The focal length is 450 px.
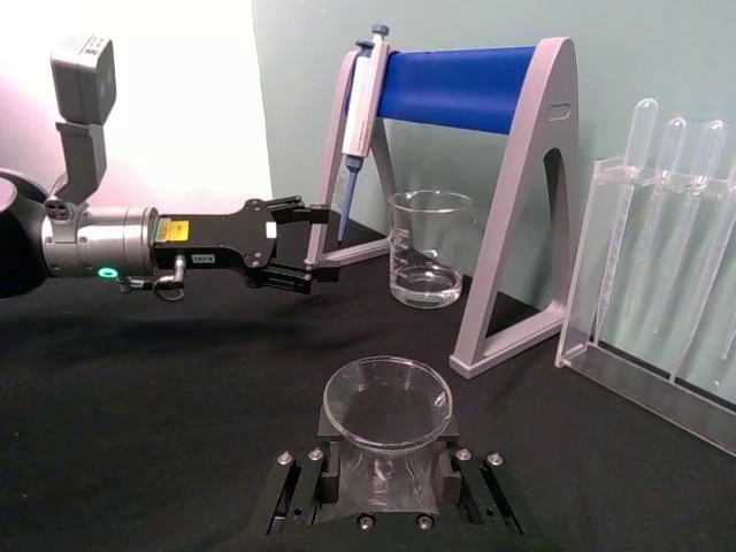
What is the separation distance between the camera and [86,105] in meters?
0.27

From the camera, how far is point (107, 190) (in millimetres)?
897

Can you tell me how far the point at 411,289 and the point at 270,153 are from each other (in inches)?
24.85

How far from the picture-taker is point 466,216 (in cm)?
48.7

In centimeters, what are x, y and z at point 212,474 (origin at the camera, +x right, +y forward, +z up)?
(-10.5, 30.8, -13.6)

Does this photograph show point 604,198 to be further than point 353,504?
Yes

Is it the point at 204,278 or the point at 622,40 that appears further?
the point at 204,278

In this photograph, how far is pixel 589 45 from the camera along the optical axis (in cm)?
39.8

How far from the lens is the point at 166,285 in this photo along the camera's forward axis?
0.35 meters

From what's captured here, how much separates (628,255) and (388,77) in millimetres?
300

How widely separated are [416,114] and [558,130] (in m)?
0.15

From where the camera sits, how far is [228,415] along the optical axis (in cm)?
35.9

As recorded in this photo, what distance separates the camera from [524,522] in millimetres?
116

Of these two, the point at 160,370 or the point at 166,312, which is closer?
the point at 160,370

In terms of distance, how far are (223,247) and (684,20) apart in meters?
0.39

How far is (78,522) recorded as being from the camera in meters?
0.28

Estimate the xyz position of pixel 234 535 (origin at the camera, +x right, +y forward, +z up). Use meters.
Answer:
(-0.078, 0.267, -0.154)

